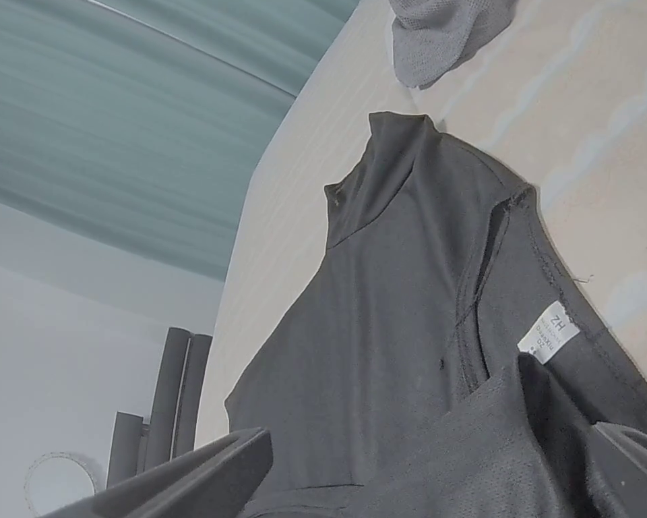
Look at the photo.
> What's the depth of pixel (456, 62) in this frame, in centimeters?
It's 29.7 centimeters away.
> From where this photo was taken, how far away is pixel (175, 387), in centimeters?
223.9 centimeters, roughly.
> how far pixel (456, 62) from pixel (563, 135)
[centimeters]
Estimated: 18.3 centimeters.
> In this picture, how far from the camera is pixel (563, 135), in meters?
It's roughly 0.161 meters from the lens.
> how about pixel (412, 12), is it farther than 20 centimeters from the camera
yep
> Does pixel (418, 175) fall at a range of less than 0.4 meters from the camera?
yep
